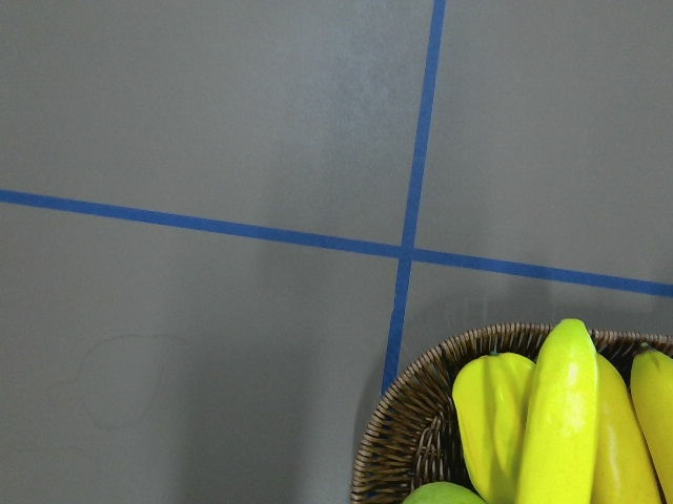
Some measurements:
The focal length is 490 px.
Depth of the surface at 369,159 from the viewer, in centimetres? 39.4 centimetres
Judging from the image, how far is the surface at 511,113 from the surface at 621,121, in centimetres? 9.2 centimetres
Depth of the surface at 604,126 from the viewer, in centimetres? 39.9 centimetres
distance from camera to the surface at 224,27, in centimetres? 41.3 centimetres
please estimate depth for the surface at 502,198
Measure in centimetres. 38.9 centimetres
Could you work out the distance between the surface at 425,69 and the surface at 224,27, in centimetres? 17.4 centimetres
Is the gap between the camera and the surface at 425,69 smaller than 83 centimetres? yes
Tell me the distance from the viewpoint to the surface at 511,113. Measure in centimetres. 40.1 centimetres
